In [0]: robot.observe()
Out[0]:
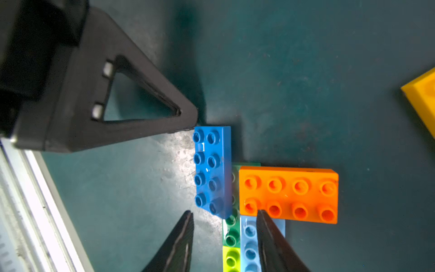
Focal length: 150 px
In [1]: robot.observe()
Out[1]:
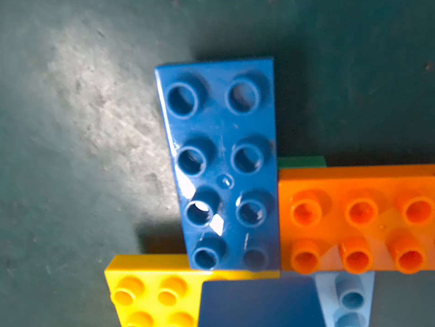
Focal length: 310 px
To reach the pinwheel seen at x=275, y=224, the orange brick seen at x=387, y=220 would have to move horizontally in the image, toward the left.
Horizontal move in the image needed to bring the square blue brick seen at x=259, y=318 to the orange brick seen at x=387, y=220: right.
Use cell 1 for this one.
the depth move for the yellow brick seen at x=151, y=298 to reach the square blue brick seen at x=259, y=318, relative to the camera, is closer
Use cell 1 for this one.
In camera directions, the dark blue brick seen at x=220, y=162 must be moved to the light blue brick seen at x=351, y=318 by 47 millimeters right, 52 millimeters down and 21 millimeters forward.
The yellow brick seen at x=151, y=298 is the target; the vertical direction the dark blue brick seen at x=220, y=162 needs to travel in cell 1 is down.
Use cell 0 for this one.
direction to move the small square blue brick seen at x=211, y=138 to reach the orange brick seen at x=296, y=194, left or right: right
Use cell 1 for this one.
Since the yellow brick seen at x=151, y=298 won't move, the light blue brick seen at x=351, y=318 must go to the left in the image to meet it.
